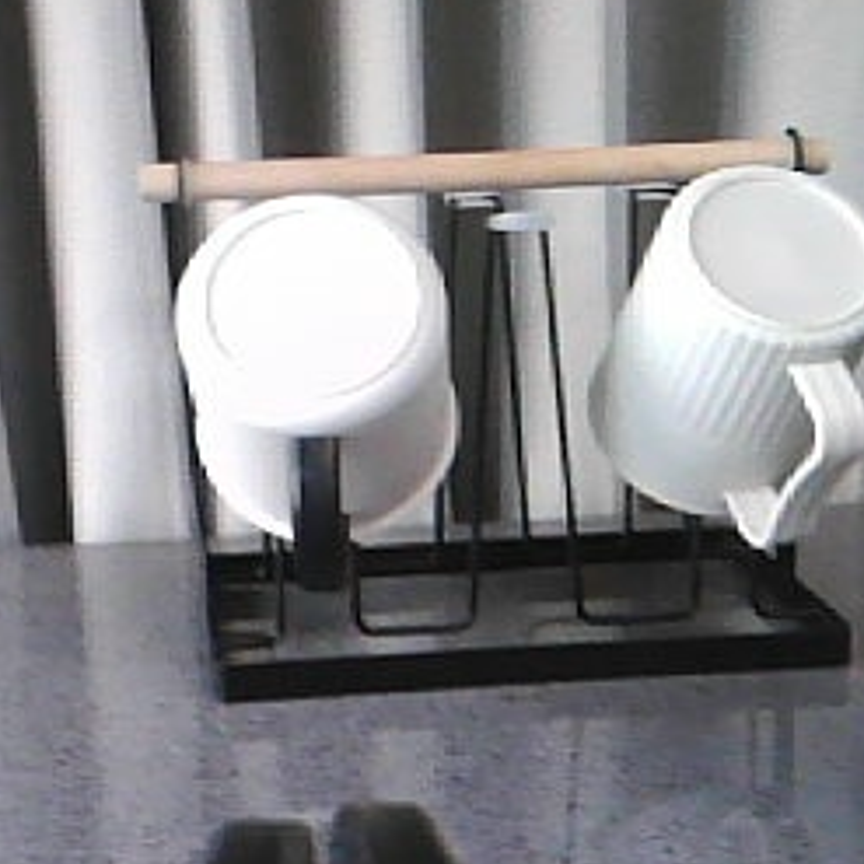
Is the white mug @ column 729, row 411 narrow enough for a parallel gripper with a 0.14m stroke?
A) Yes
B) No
A) Yes
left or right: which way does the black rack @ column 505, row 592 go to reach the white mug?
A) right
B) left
A) right
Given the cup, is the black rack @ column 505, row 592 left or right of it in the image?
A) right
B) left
A) right
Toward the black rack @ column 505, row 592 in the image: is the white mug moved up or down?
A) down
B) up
A) down
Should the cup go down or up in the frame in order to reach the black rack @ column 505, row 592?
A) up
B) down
B) down
